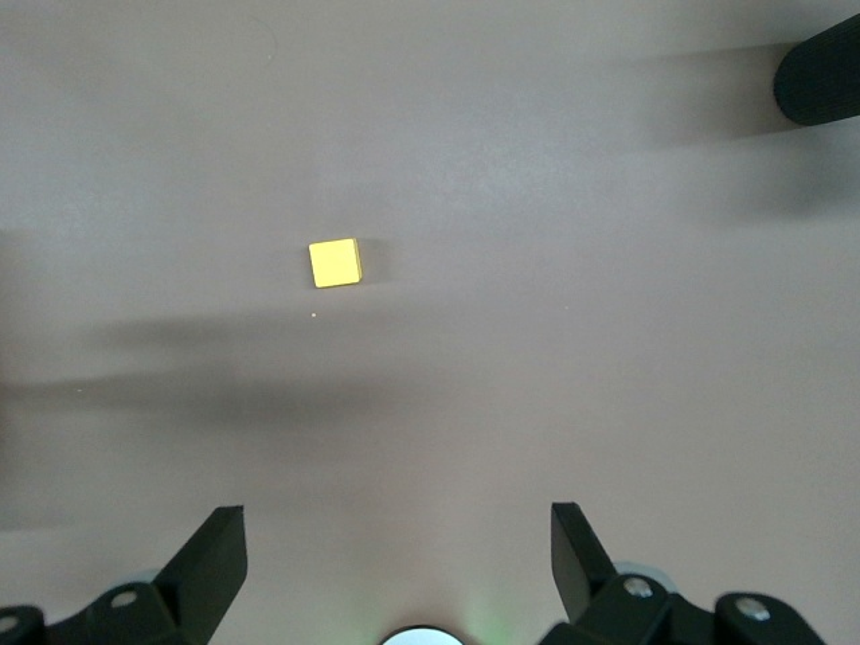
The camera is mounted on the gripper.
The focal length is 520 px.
1. open gripper how much for the yellow block? Roughly is fine. Say it as you would aloud.
Five centimetres
